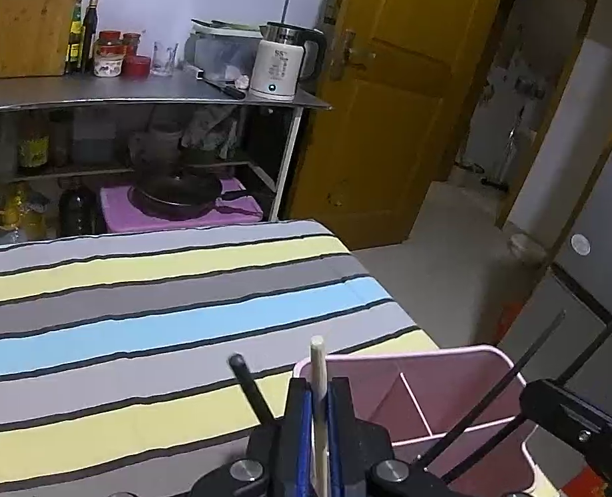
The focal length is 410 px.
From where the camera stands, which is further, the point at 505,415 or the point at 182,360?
the point at 182,360

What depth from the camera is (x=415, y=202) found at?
6.712 feet

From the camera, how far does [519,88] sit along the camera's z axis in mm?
3275

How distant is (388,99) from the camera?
153.5 cm

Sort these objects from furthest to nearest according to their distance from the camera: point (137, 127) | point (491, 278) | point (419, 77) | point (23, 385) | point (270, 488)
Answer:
point (491, 278) → point (419, 77) → point (137, 127) → point (23, 385) → point (270, 488)

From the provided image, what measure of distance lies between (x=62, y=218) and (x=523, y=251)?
259.3 centimetres

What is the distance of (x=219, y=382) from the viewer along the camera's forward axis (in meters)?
0.338

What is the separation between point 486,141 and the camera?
342.5 centimetres

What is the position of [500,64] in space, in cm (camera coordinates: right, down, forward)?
(165.4, -162.9, 301.1)

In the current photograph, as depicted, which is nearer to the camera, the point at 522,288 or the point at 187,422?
the point at 187,422

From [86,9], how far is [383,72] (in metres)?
1.105

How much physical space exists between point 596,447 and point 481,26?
1.907m

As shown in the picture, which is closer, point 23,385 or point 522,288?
point 23,385

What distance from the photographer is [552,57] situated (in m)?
2.768

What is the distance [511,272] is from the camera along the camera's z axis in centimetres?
229.2

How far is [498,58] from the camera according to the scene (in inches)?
116.78

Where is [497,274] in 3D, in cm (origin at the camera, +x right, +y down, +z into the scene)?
(111.6, 13.9, 220.1)

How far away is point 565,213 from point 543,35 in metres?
1.613

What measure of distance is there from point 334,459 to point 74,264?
1.411ft

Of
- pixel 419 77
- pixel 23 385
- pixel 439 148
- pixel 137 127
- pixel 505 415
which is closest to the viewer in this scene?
pixel 505 415

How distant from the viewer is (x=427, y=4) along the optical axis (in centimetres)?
133.2

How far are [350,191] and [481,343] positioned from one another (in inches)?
34.28

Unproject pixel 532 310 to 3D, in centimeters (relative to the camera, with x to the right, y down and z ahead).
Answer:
(63.8, 16.6, 102.0)
